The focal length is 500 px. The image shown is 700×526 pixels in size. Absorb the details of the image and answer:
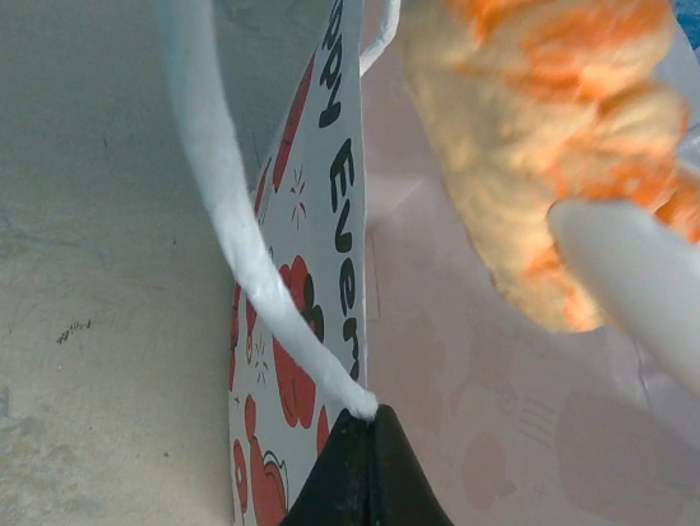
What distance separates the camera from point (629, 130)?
11.3cm

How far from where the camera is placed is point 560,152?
11.6 cm

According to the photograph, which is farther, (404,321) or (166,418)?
(404,321)

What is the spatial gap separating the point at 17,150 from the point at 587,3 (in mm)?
356

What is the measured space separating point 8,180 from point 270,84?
8.16 inches

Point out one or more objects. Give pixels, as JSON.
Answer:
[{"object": "cord handle", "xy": [227, 208]}]

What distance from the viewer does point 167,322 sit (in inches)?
13.08

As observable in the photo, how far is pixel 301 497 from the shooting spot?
0.06 metres

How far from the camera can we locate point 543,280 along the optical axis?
0.14 m

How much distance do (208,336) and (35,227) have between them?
13.0 centimetres

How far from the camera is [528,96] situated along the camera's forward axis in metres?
0.11

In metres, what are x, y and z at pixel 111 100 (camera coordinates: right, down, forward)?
(-0.176, -0.120, 0.368)

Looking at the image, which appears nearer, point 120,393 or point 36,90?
point 120,393

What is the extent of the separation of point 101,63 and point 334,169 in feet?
1.10

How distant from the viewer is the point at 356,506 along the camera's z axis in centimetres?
6.1

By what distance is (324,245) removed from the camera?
12.8 centimetres

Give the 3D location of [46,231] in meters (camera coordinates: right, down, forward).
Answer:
(-0.196, -0.020, 0.324)

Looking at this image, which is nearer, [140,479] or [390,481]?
[390,481]
